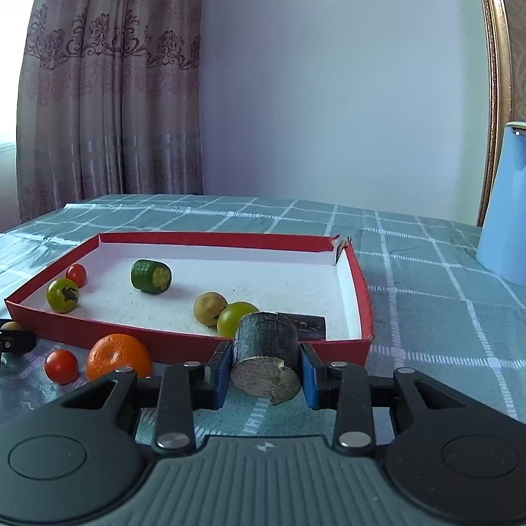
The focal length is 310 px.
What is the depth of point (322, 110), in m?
1.05
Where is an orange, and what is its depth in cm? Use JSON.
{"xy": [113, 351], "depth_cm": 17.5}
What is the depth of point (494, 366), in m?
0.20
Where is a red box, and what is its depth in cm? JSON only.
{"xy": [278, 273], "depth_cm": 34.6}
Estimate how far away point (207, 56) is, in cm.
118.0
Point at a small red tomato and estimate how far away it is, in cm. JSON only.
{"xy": [62, 368], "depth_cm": 17.6}
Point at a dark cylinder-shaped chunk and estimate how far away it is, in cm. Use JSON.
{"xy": [266, 351], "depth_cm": 12.4}
